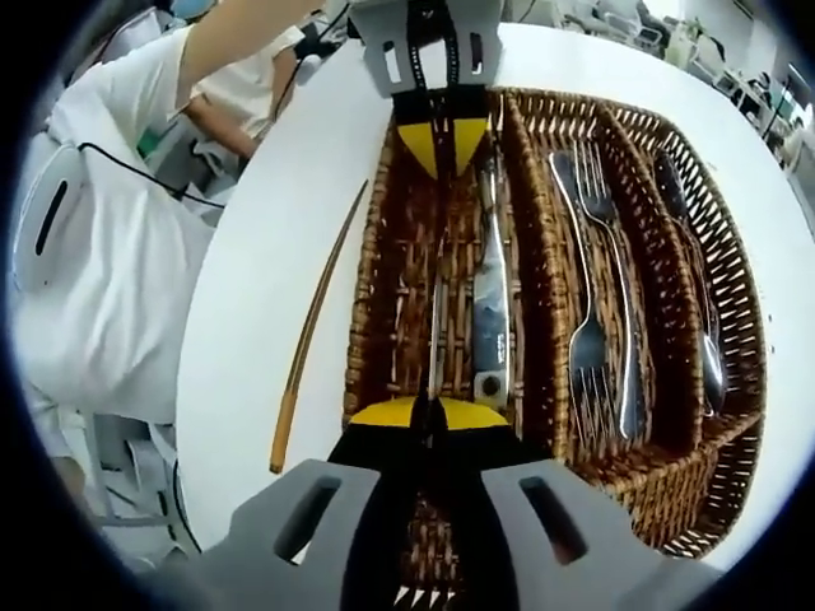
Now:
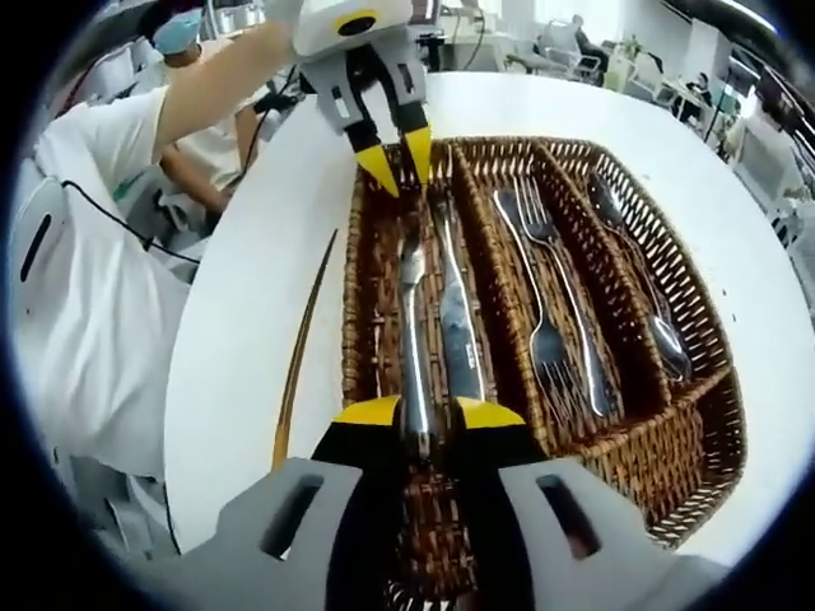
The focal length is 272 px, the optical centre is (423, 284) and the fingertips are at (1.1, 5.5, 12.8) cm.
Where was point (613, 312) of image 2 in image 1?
[664, 320]
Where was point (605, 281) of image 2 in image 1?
[662, 281]
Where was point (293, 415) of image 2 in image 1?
[301, 386]
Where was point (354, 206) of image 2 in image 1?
[383, 158]
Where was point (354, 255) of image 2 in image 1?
[376, 217]
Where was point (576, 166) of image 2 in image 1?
[641, 139]
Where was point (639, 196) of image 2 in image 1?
[708, 189]
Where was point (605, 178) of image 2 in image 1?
[672, 160]
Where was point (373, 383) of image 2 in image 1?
[388, 364]
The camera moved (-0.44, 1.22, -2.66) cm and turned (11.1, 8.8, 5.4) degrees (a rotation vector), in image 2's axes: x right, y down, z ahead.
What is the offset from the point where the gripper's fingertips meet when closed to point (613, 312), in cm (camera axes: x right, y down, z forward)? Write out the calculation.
Same point in image 1: (664, 320)
Lens distortion: too large to triangulate
Estimated depth ≈ 14.8 cm
Right of the camera ≈ 12.7 cm
Down from the camera ≈ 1.9 cm
From the fingertips = (right, down, depth) - fingertips = (12.7, 1.9, 14.8) - (1.1, 5.5, 12.8) = (11.6, -3.6, 2.0) cm
Between the fingers? no
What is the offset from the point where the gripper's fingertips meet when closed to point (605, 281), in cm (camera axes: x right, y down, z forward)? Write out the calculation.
Same point in image 1: (662, 281)
Lens distortion: too large to triangulate
Estimated depth ≈ 15.6 cm
Right of the camera ≈ 12.5 cm
Down from the camera ≈ -0.1 cm
From the fingertips = (right, down, depth) - fingertips = (12.5, -0.1, 15.6) - (1.1, 5.5, 12.8) = (11.4, -5.6, 2.8) cm
Between the fingers? no
